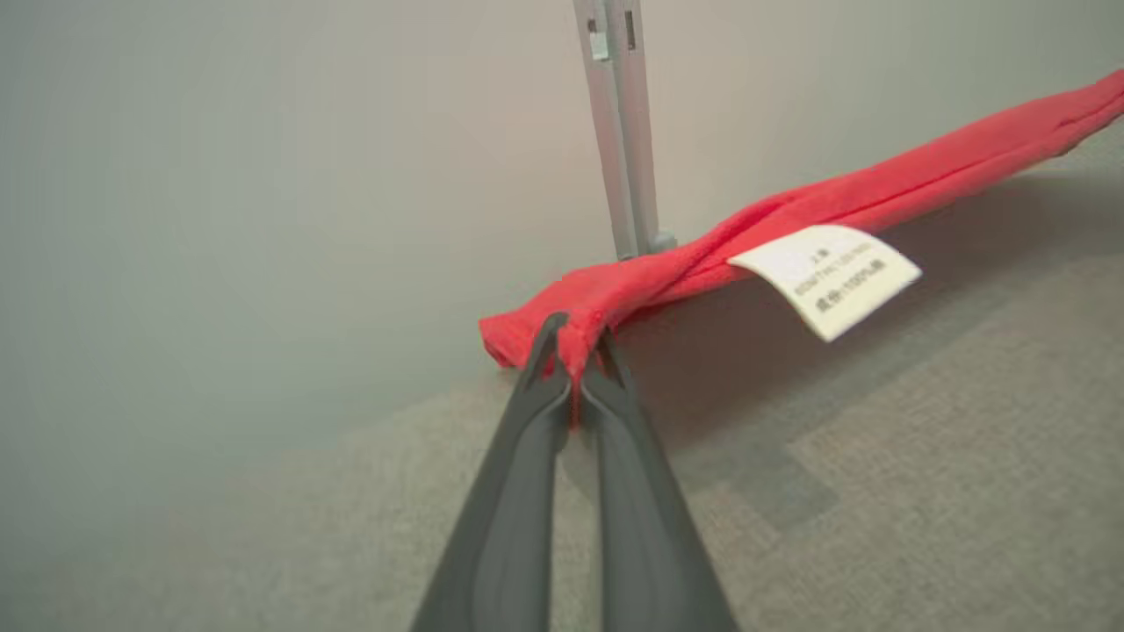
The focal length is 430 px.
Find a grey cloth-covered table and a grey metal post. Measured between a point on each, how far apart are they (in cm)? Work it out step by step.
Grey cloth-covered table: pixel (922, 456), depth ≈ 14.6 cm
Grey metal post: pixel (624, 132), depth ≈ 47.7 cm
Offset across the image ≈ 24.9 cm
Depth offset = 47.7 - 14.6 = 33.1 cm
Straight-line distance = √(offset across the image² + depth offset²) = √(24.9² + 33.1²) = 41.4 cm
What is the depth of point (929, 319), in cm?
20.1
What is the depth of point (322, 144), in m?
0.388
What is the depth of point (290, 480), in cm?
20.3
